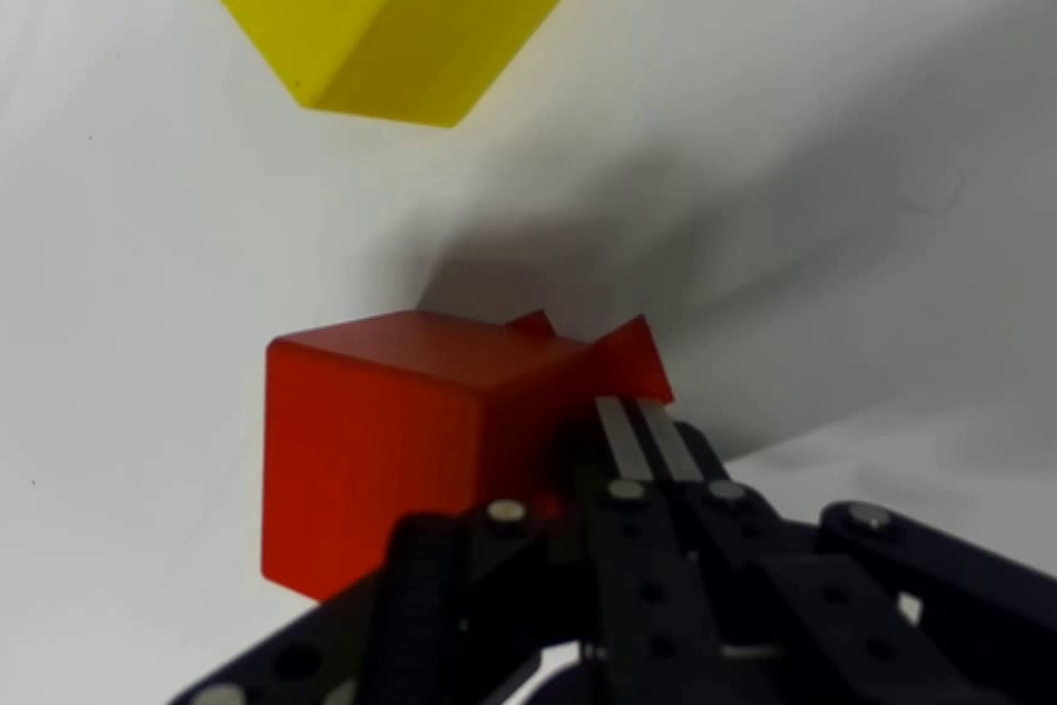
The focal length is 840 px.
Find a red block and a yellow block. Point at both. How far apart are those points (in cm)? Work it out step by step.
Red block: at (419, 400), depth ~ 13.8 cm
Yellow block: at (386, 3), depth ~ 13.3 cm
Gap in the image plane ~ 6.4 cm
Depth gap = 13.8 - 13.3 = 0.5 cm
Straight-line distance = sqrt(gap in the image plane**2 + depth gap**2) = sqrt(6.4**2 + 0.5**2) = 6.4 cm
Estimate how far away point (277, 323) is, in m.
0.223
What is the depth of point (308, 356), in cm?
15.1
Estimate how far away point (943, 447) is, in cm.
14.5
